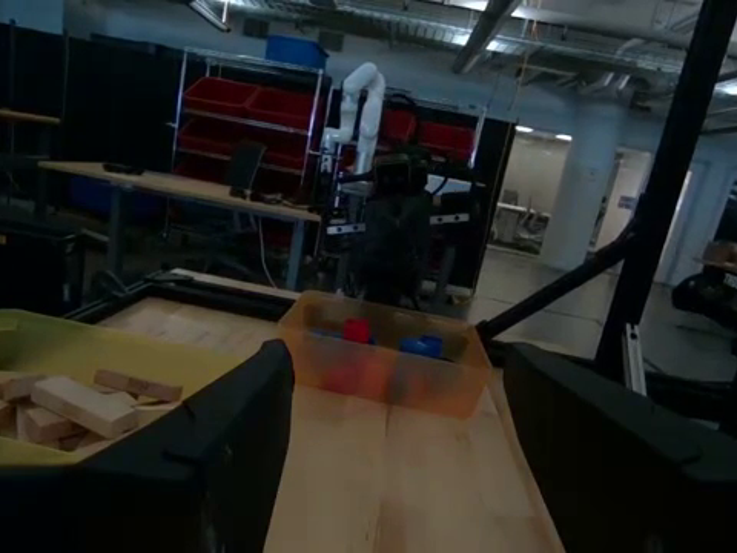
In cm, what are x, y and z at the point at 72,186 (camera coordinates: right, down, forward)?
(-223.2, -67.8, 368.8)

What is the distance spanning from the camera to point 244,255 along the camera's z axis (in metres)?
3.769

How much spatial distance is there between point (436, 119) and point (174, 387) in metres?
4.341

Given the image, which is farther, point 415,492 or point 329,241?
point 329,241

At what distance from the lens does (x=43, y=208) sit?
352.4cm

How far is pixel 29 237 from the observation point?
2.193 m

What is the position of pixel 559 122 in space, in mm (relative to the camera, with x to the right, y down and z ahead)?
(1878, -1518, 4914)

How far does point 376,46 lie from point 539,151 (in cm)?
190.2

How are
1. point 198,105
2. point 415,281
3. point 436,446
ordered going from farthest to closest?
point 198,105 → point 415,281 → point 436,446

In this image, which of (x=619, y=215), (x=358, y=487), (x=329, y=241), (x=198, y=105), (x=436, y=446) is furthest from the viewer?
(x=619, y=215)

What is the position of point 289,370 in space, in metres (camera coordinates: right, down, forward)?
(-0.016, 0.019, 0.098)

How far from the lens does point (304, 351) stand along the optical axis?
1.900 ft

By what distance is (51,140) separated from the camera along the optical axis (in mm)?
3592

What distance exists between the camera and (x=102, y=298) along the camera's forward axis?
70.2 cm

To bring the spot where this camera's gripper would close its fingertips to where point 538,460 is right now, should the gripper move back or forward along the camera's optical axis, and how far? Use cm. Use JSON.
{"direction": "back", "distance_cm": 1.8}

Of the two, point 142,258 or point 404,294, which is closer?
point 404,294

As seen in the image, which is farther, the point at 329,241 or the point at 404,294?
the point at 404,294

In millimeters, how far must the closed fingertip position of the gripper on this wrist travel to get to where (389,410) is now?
477

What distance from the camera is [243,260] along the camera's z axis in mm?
3774

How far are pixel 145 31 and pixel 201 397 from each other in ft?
16.508

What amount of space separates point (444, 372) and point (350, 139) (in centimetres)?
236.1

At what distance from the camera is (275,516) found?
36.9 centimetres

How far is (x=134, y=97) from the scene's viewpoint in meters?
3.852

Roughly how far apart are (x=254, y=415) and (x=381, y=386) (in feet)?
1.692

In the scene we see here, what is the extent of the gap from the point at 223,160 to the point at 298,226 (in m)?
1.257

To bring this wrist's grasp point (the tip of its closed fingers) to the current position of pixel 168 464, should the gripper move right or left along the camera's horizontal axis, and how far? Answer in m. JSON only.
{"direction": "left", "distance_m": 0.031}

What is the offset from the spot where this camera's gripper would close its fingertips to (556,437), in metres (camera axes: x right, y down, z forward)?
(0.024, 0.007, -0.024)
